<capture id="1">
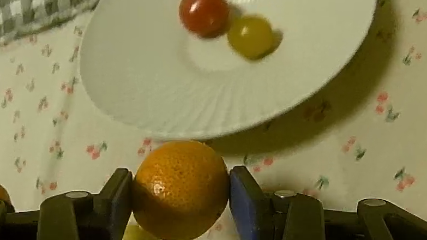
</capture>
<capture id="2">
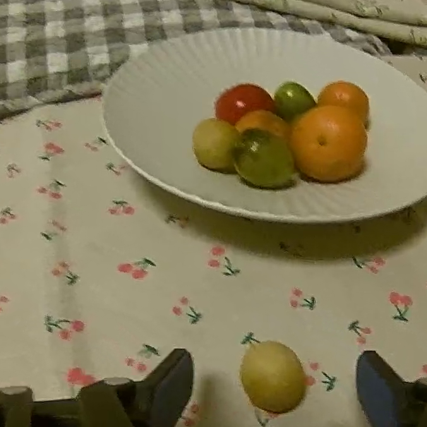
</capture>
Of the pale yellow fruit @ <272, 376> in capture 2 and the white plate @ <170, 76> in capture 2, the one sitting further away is the white plate.
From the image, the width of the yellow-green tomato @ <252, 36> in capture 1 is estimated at 3.4 cm.
